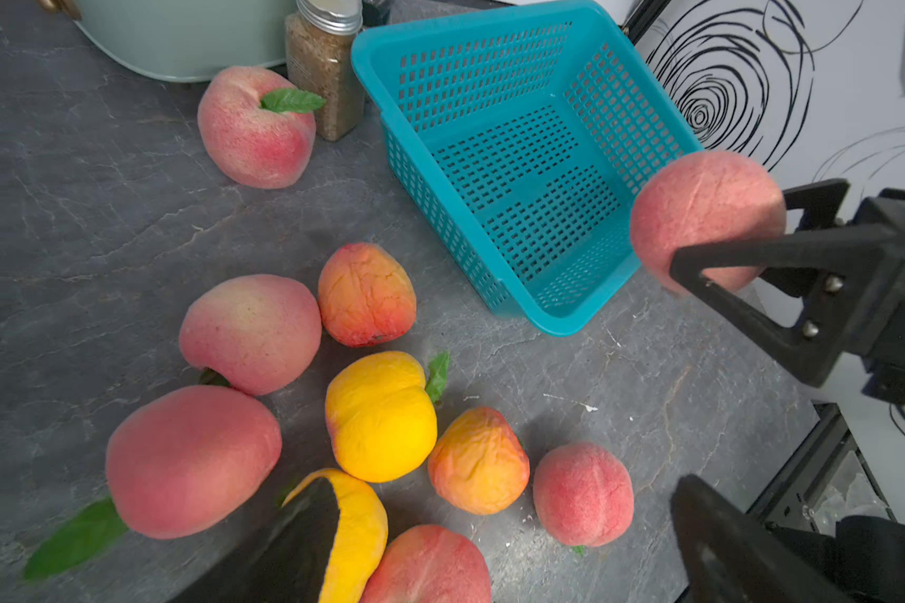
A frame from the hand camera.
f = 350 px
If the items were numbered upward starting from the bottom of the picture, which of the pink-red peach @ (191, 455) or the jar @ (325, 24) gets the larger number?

The jar

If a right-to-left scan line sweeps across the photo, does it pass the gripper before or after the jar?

Before

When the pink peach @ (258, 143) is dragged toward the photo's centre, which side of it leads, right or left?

Right

